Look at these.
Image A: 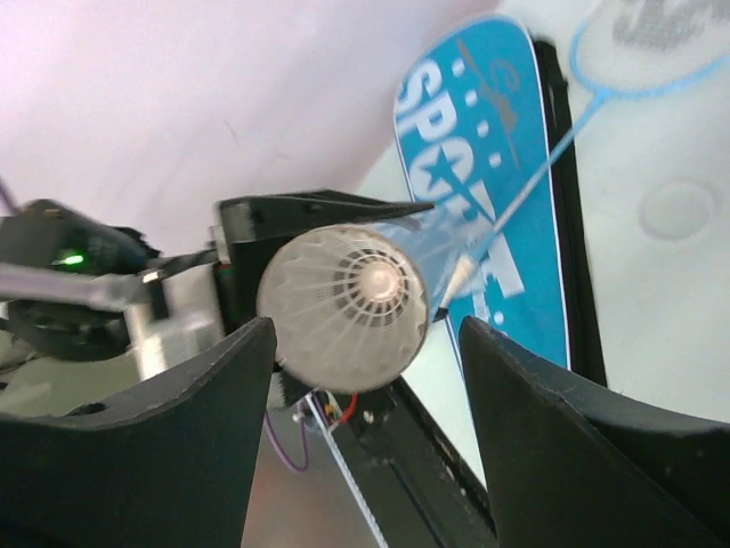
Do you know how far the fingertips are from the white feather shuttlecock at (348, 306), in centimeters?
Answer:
3.8 cm
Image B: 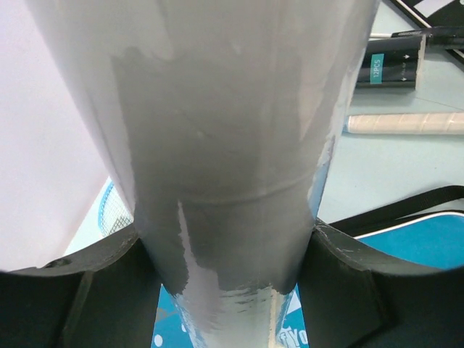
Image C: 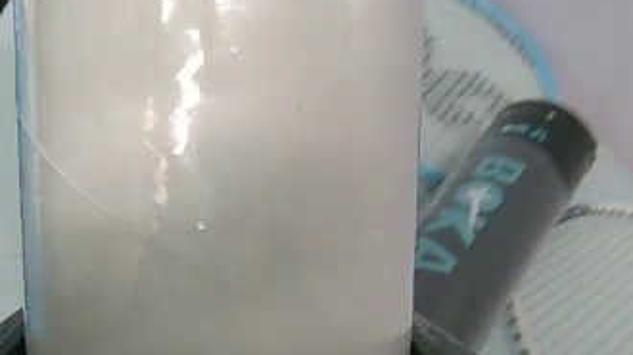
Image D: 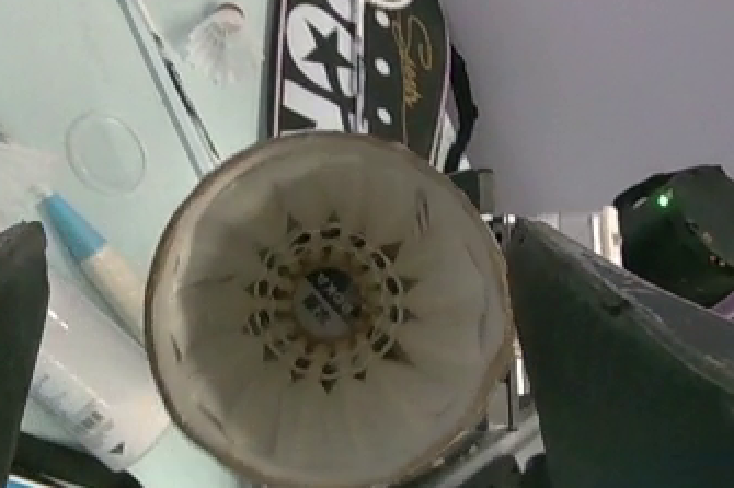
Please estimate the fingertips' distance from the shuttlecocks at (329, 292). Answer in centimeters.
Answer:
1.9 cm
